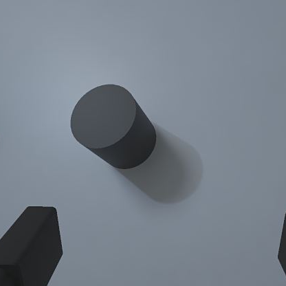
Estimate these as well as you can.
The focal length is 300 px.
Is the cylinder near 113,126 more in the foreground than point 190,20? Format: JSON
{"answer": true}
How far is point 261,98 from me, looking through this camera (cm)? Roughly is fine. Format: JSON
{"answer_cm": 20}
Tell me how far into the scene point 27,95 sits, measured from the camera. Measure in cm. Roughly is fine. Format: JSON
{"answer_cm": 27}
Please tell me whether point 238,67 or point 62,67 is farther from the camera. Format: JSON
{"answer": "point 62,67"}
